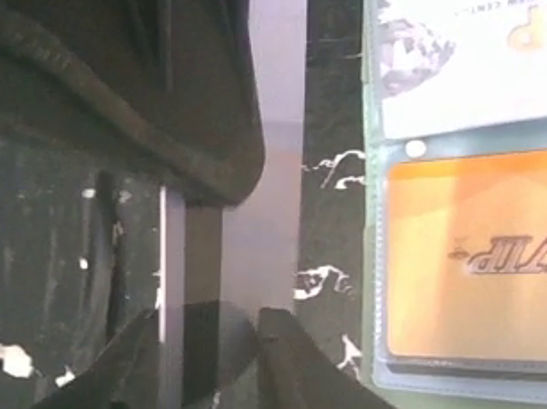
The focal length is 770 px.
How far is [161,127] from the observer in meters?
0.098

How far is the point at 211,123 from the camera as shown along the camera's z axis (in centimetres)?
11.1

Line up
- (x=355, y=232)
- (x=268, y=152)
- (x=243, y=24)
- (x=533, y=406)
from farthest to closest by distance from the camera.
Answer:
(x=355, y=232), (x=533, y=406), (x=268, y=152), (x=243, y=24)

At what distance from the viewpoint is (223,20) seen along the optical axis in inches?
4.48

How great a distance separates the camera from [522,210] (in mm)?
205

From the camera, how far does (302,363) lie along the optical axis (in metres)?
0.116

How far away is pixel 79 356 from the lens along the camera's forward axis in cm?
28.8

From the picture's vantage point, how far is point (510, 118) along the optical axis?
210 mm

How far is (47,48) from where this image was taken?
7.1 centimetres

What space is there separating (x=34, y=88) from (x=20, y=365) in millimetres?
252

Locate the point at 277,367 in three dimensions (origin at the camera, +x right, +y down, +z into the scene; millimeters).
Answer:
(0, 24, 115)

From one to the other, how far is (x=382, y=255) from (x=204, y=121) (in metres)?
0.125

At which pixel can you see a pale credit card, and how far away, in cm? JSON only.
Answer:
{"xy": [277, 112], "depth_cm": 13.9}

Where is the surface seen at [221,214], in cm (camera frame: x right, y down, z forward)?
(-0.9, 0.2, 12.7)

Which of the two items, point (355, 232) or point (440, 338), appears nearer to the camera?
point (440, 338)

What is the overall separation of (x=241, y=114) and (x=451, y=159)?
11.1 centimetres

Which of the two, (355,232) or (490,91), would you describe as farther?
(355,232)

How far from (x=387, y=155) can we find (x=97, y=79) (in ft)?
0.508
